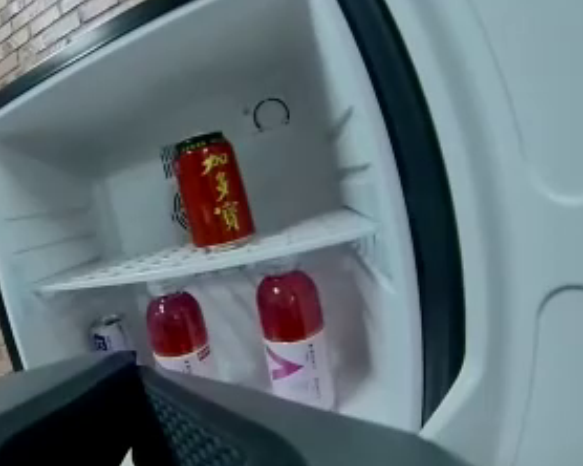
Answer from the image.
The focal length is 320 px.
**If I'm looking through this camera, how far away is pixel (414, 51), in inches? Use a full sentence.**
In camera coordinates, pixel (414, 51) has a depth of 5 in.

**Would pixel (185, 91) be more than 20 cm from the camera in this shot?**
yes

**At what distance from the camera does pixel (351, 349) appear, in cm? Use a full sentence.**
The camera sees pixel (351, 349) at a depth of 43 cm.

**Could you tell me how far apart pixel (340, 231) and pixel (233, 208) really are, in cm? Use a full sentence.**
Measured point to point, pixel (340, 231) and pixel (233, 208) are 10 cm apart.

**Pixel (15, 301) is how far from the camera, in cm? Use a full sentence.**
The estimated depth of pixel (15, 301) from the camera is 25 cm.

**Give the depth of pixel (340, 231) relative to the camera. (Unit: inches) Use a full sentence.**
Pixel (340, 231) appears at a camera distance of 11 in.

